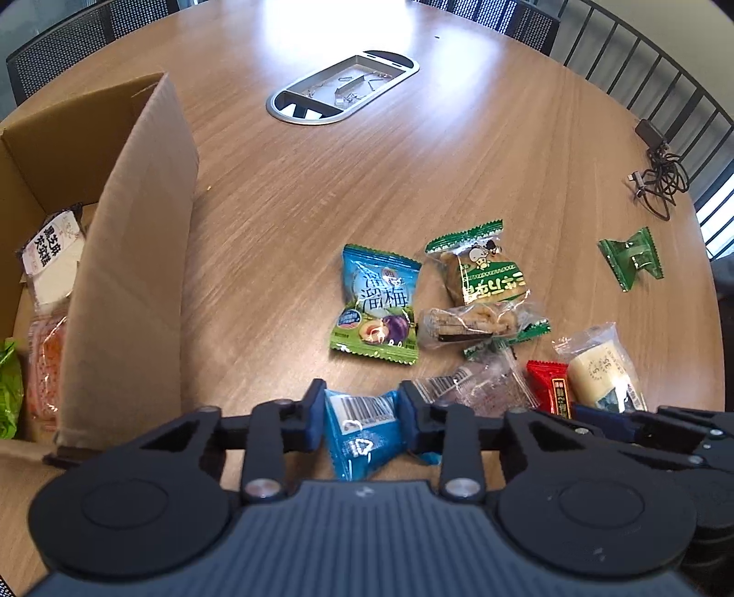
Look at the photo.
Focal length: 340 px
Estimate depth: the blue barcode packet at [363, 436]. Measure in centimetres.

13.3 centimetres

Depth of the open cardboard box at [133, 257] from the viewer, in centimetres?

11.0 centimetres

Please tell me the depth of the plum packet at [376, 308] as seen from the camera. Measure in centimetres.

18.4 centimetres

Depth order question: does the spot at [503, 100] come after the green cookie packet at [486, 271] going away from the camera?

Yes

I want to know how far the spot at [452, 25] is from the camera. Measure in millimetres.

519 millimetres

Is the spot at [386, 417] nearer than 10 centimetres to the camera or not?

No

